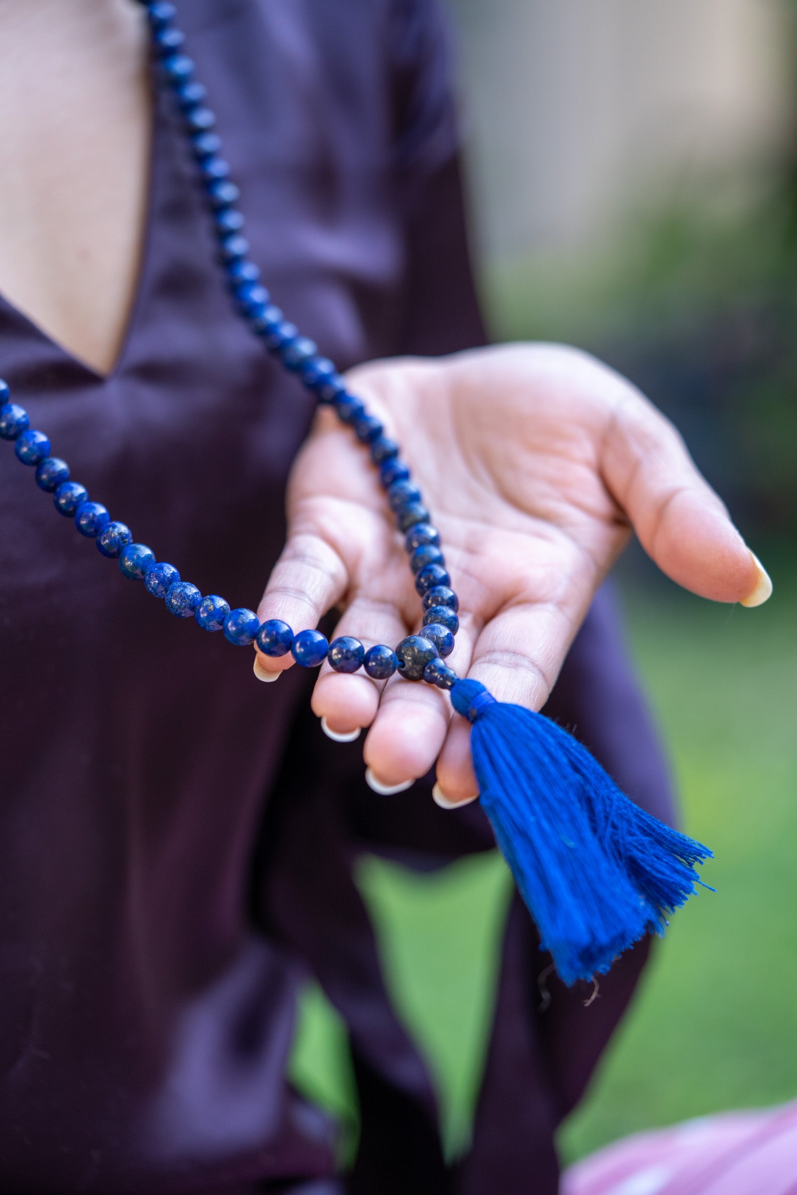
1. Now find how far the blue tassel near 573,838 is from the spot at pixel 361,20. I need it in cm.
Approximately 28.8 centimeters.
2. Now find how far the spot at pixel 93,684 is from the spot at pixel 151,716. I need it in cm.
Approximately 2.2 centimeters.
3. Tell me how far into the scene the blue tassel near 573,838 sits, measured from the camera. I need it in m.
It's 0.307 meters away.
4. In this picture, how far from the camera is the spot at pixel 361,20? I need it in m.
0.455 meters from the camera.
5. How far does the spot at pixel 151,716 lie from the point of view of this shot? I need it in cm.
About 38.2 centimeters from the camera.
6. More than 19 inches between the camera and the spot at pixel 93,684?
No.
